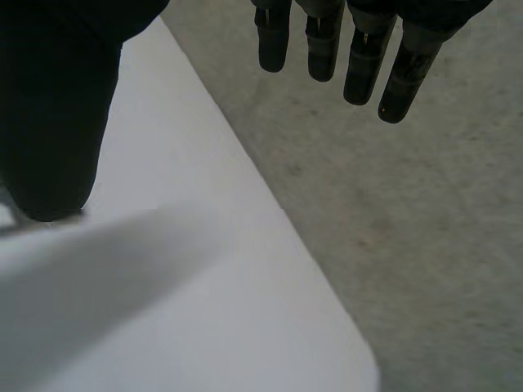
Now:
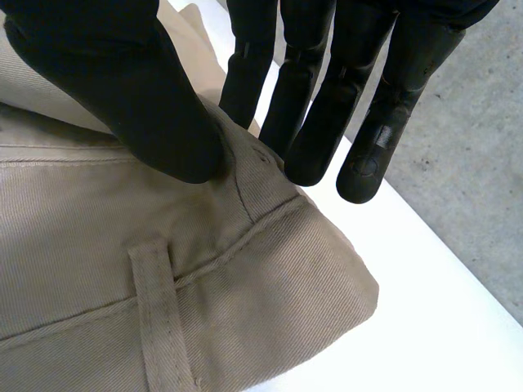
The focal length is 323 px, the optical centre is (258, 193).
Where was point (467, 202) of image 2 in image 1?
[322, 208]
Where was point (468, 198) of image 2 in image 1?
[323, 204]
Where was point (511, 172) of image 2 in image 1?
[356, 187]
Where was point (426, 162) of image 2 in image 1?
[297, 168]
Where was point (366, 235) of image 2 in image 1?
[217, 222]
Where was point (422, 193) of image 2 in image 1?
[290, 194]
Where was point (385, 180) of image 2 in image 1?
[262, 178]
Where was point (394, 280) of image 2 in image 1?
[229, 263]
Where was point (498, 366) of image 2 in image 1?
[306, 340]
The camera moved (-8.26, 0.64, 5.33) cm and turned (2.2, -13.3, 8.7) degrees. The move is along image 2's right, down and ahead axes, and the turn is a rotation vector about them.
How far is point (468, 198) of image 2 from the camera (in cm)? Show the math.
Same point in image 1: (323, 204)
Lens distortion: small
Corrected for the turn = (323, 204) rotated by (-2.2, 13.3, -8.7) degrees = (408, 201)
Disparity in x = 408 - 468 = -60 px
Pixels from centre = 408 - 258 = 150 px
Depth = (focal length * move right - pixels from centre * move ahead) / disparity = (323 * (-8.26) - 150 * 5.33) / (-60) = (-2667.98 - 799.5) / (-60) = -3467.48 / (-60) = 57.8 cm
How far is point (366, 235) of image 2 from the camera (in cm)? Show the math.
Same point in image 1: (217, 222)
Lens distortion: small
Corrected for the turn = (217, 222) rotated by (-2.2, 13.3, -8.7) degrees = (298, 235)
Disparity in x = 298 - 366 = -68 px
Pixels from centre = 298 - 258 = 40 px
Depth = (focal length * move right - pixels from centre * move ahead) / disparity = (323 * (-8.26) - 40 * 5.33) / (-68) = (-2667.98 - 213.2) / (-68) = -2881.18 / (-68) = 42.4 cm
